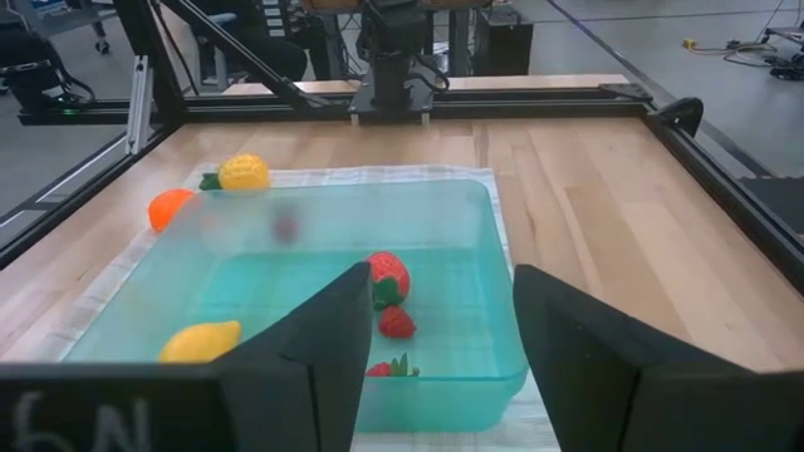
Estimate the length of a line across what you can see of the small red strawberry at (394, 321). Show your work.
Physical size ≈ 2.4 cm
Edge pixels: (380, 321), (414, 323)
Size in pixels = sqrt((414 - 380)^2 + (323 - 321)^2) = 34 px
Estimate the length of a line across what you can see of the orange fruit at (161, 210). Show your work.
Physical size ≈ 4.4 cm
Edge pixels: (151, 223), (180, 189)
Size in pixels = sqrt((180 - 151)^2 + (223 - 189)^2) = 45 px
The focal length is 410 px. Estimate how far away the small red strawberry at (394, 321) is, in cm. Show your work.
Distance from the camera = focal length * physical size / size in pixels = 410 * 2.4 / 34 = 28.9 cm
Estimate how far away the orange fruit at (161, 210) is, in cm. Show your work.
Distance from the camera = focal length * physical size / size in pixels = 410 * 4.4 / 45 = 40.1 cm
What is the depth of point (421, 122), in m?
0.62
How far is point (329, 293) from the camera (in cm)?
8.7
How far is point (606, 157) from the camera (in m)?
0.51
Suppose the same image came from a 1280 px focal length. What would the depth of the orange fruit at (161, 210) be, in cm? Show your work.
Distance from the camera = focal length * physical size / size in pixels = 1280 * 4.4 / 45 = 125.2 cm
